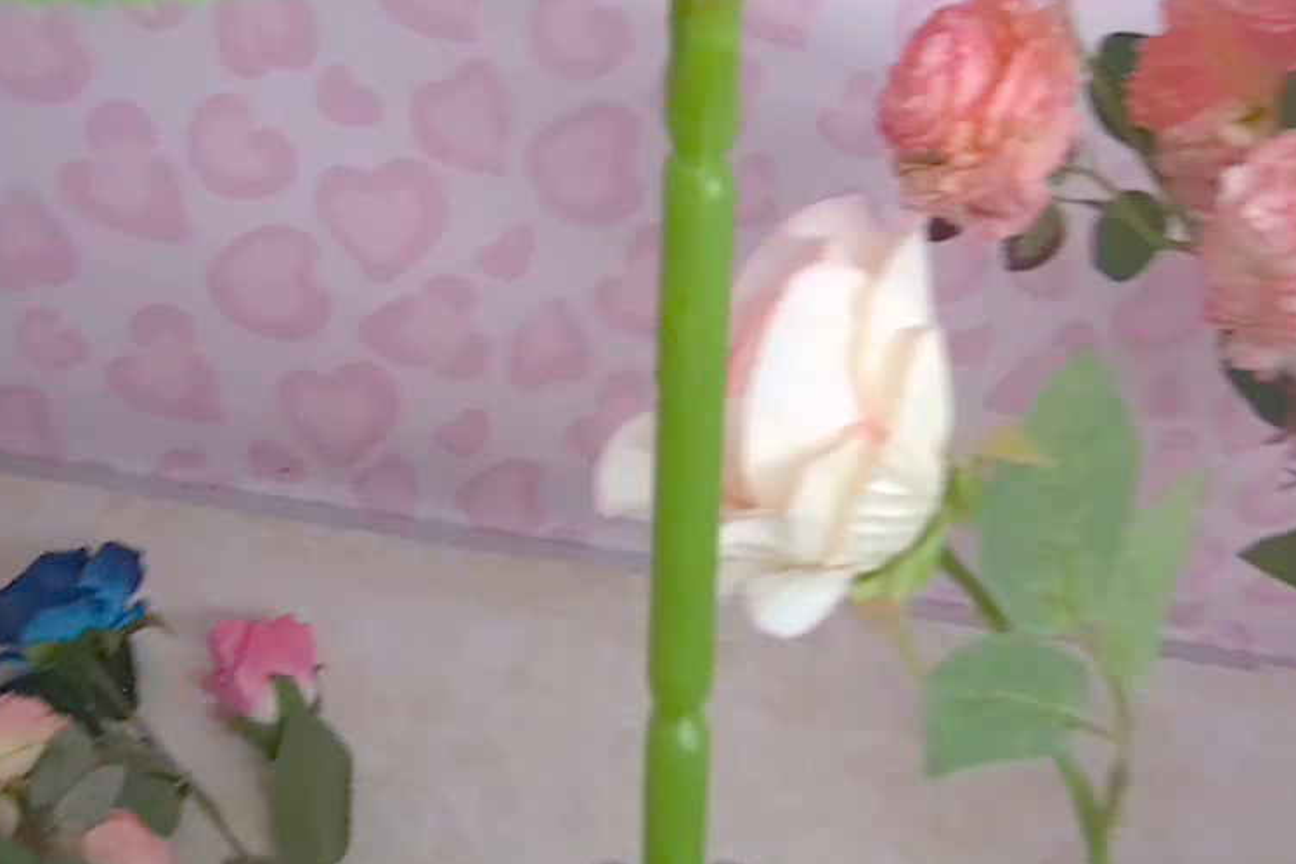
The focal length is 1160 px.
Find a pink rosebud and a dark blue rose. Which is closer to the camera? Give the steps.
Pink rosebud: at (988, 82), depth: about 35.6 cm
Dark blue rose: at (75, 594), depth: about 55.4 cm
Depths: 35.6 < 55.4
Closer: pink rosebud
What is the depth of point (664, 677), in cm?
9.4
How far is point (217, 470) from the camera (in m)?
0.73
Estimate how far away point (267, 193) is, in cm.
65.1
